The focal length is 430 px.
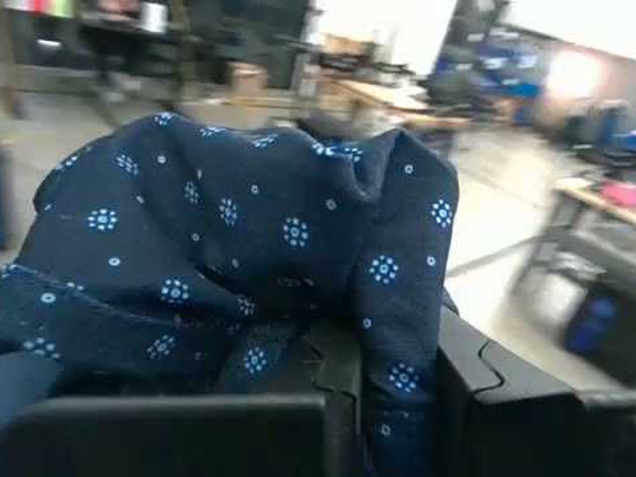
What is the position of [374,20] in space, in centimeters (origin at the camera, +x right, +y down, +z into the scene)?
(57.0, -217.5, 425.6)

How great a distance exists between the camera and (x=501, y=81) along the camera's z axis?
469.1 centimetres

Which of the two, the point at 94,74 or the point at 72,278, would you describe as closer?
the point at 72,278

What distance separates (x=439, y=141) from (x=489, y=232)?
0.949 meters

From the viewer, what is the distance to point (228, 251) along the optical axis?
9.2 centimetres

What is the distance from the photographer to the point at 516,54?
15.115 feet

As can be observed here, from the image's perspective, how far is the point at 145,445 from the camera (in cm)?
3.6

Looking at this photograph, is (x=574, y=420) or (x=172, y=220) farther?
(x=172, y=220)

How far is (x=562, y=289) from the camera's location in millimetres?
2916

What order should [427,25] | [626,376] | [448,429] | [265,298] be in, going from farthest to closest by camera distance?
[427,25] → [626,376] → [265,298] → [448,429]

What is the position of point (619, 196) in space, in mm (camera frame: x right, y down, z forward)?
(1765, -244, 2379)

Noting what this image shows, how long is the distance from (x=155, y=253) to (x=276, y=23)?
15.061ft

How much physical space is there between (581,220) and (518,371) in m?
3.205

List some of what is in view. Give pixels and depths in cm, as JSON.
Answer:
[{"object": "dotted fabric", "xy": [233, 252], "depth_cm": 9.1}]

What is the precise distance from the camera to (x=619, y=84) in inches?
159.00

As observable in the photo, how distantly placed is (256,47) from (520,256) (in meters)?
3.115

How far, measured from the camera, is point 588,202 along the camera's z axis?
2.436m

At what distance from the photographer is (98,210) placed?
0.317ft
